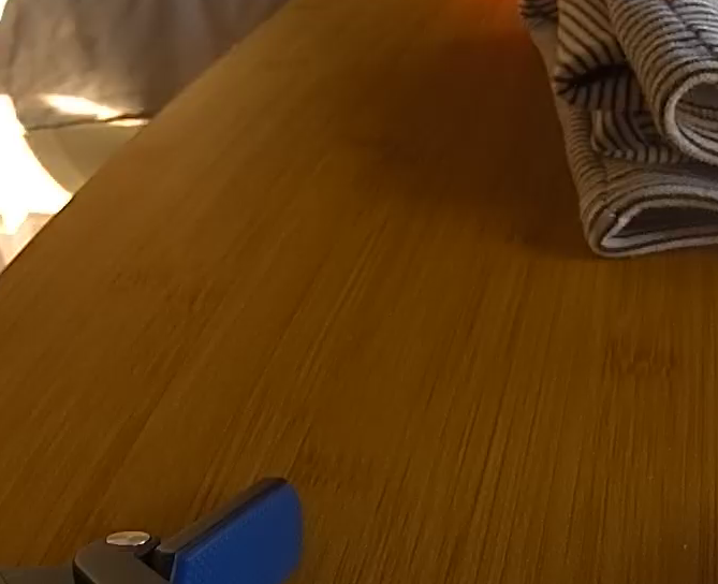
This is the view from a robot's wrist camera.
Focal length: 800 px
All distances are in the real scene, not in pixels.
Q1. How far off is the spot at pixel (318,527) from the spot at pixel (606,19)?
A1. Close to 16 cm.

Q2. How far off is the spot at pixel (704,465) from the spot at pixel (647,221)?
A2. Close to 8 cm.

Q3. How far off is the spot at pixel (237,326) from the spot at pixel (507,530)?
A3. Close to 9 cm.

